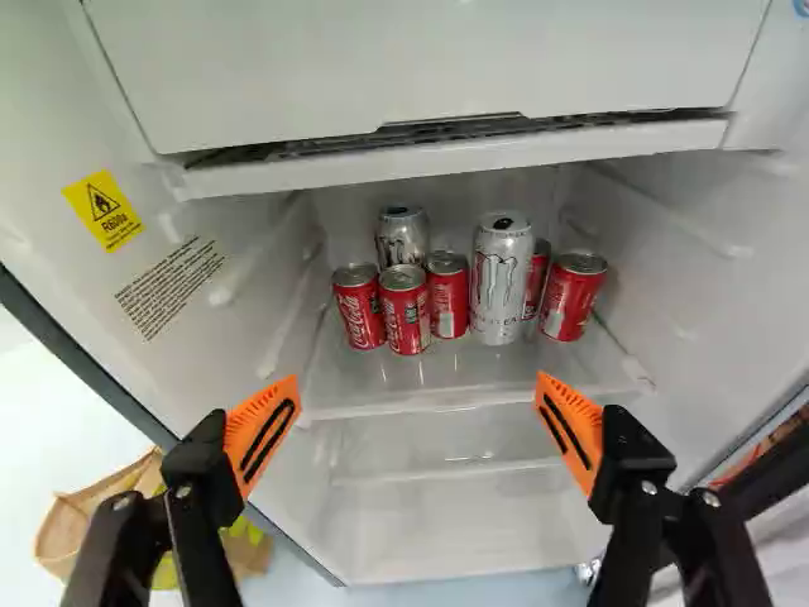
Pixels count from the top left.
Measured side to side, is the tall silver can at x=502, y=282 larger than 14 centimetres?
Nope.

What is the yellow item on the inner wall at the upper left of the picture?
It is a warning sticker with a flame symbol.

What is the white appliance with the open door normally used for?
keeping food and drinks cold

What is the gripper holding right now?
nothing

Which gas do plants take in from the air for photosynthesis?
Plants take in carbon dioxide for photosynthesis.

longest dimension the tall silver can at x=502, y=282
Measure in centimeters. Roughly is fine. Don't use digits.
Fifteen centimetres.

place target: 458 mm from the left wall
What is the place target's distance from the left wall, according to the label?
The label puts the place target 458 mm from the left wall.

